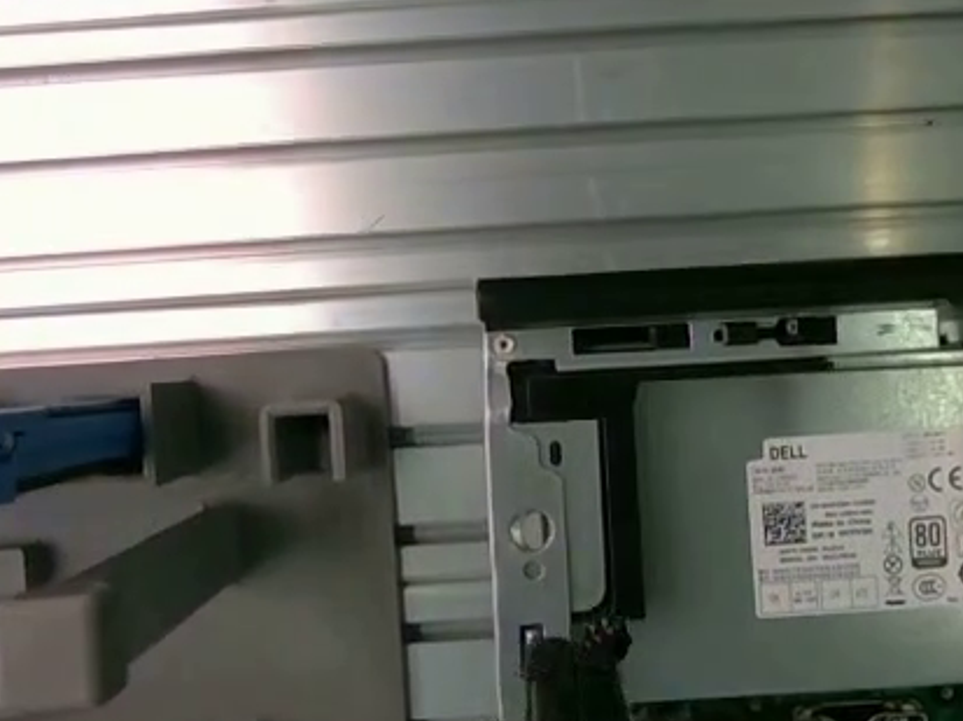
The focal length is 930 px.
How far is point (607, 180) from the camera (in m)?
0.378
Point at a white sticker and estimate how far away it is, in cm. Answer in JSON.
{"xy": [950, 516], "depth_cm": 21.7}
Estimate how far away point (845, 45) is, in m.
0.378
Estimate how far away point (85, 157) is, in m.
0.380
